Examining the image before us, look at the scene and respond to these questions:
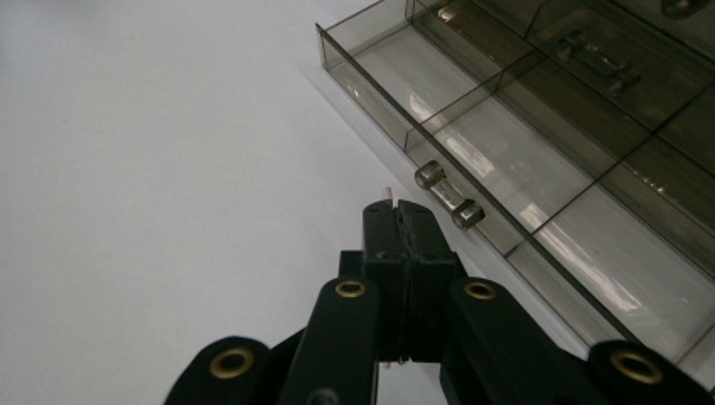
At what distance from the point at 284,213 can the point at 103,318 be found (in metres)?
0.09

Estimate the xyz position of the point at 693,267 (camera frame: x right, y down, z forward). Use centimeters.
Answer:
(15.0, 2.9, 16.2)

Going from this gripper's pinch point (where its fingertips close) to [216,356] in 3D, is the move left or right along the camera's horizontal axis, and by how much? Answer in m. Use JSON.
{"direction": "left", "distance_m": 0.031}

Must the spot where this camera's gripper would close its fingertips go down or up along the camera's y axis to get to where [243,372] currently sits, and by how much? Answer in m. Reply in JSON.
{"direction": "down", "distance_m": 0.019}

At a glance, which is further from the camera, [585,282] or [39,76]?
[39,76]

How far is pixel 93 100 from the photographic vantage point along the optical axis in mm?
211

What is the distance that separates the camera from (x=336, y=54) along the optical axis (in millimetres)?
190

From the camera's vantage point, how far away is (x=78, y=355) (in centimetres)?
15.0

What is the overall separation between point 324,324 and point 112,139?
0.640 ft

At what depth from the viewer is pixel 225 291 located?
16.1 cm

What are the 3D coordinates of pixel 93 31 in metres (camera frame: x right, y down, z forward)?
(-0.172, -0.112, 0.237)

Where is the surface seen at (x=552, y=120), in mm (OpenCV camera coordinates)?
(106, -44, 198)

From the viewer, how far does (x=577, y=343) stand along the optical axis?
150 mm

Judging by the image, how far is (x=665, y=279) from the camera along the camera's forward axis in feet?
0.53

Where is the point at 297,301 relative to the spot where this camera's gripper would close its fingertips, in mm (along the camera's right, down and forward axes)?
(-34, 36, 46)

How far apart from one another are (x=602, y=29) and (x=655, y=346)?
13.0cm

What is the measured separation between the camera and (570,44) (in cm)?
15.3

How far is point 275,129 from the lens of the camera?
199 millimetres

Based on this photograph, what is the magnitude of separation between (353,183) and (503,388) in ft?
0.46

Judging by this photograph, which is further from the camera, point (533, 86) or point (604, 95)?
point (533, 86)

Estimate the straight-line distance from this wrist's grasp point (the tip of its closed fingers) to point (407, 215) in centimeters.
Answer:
1.4

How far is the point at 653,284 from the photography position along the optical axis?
0.524 feet

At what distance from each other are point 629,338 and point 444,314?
0.302 feet

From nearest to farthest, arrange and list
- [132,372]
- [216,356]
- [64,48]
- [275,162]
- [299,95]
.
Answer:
1. [216,356]
2. [132,372]
3. [275,162]
4. [299,95]
5. [64,48]

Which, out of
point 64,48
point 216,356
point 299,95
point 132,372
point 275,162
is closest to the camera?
point 216,356

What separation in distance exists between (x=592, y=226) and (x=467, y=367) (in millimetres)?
142
